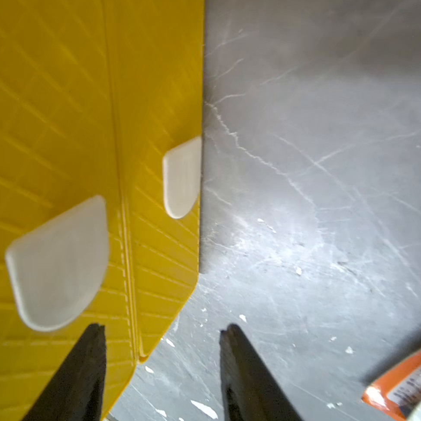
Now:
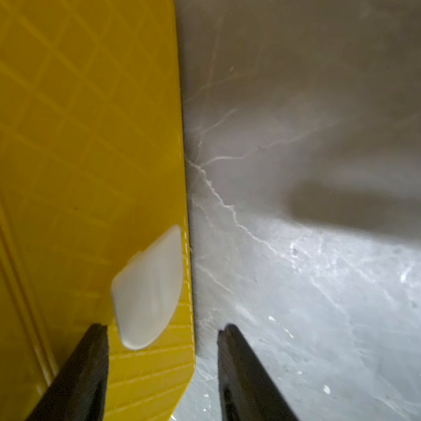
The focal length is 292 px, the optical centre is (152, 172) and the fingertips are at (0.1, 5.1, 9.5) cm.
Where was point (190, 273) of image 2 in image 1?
[200, 194]
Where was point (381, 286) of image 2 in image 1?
[334, 175]
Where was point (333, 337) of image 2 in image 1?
[304, 225]
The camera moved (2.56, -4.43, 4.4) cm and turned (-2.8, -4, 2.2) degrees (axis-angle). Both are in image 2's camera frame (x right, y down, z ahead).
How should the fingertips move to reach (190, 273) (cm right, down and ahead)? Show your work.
Match in image 1: (200, 194)
Lens distortion: small
Without the rotation = (200, 194) rotated by (2.8, 4, -2.2) degrees = (222, 178)
Shift in y = 178 − 273 = -95 px
Pixels from centre = 178 − 172 = 6 px
Depth = (focal length × move down − pixels from centre × move ahead) ÷ shift = (292 × (-4.43) − 6 × 4.4) ÷ (-95) = (-1293.56 − 26.4) ÷ (-95) = -1319.96 ÷ (-95) = 13.9 cm
Right of the camera ≈ 1.8 cm
Down from the camera ≈ 4.5 cm
Offset = (right, down, depth) − fingertips = (1.8, 4.5, 13.9) − (0.1, 5.1, 9.5) = (1.7, -0.6, 4.4) cm
Is that point where the fingertips would close? no
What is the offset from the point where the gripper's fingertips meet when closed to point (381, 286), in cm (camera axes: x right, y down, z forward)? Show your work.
Match in image 1: (334, 175)
Lens distortion: small
Without the rotation = (334, 175) rotated by (2.8, 4, -2.2) degrees = (364, 153)
Shift in y = 153 − 286 = -133 px
Pixels from centre = 153 − 172 = -19 px
Depth = (focal length × move down − pixels from centre × move ahead) ÷ shift = (292 × (-4.43) − (-19) × 4.4) ÷ (-133) = (-1293.56 − (-83.6)) ÷ (-133) = -1209.96 ÷ (-133) = 9.1 cm
Right of the camera ≈ 7.1 cm
Down from the camera ≈ 3.3 cm
Offset = (right, down, depth) − fingertips = (7.1, 3.3, 9.1) − (0.1, 5.1, 9.5) = (7.0, -1.8, -0.4) cm
Is that point where the fingertips would close? no
